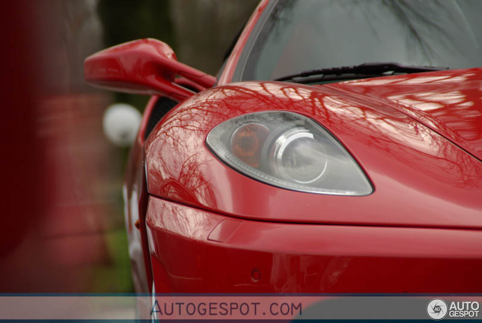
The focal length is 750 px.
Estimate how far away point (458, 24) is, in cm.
216.1
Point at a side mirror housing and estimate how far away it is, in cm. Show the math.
Location: (144, 70)
Endpoints: (84, 62), (215, 80)
Span in the image = √((215 - 84)² + (80 - 62)²) = 132 px
True span ≈ 39.7 cm
Distance from the camera = focal length · true span / span in the image = 750 · 39.7 / 132 = 225.6 cm
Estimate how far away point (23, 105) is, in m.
2.882
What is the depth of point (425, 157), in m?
1.571
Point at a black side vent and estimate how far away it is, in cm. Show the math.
Location: (158, 113)
Endpoints: (144, 139), (168, 98)
Span in the image = √((168 - 144)² + (139 - 98)²) = 48 px
True span ≈ 18.7 cm
Distance from the camera = focal length · true span / span in the image = 750 · 18.7 / 48 = 292.2 cm
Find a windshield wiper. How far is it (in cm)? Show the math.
Location: (356, 72)
Endpoints: (274, 79), (447, 68)
Span in the image = √((447 - 274)² + (79 - 68)²) = 173 px
True span ≈ 49.0 cm
Distance from the camera = focal length · true span / span in the image = 750 · 49.0 / 173 = 212.4 cm
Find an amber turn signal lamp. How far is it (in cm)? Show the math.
Location: (249, 142)
Endpoints: (244, 161), (255, 122)
Span in the image = √((255 - 244)² + (161 - 122)²) = 41 px
True span ≈ 8.8 cm
Distance from the camera = focal length · true span / span in the image = 750 · 8.8 / 41 = 161.0 cm
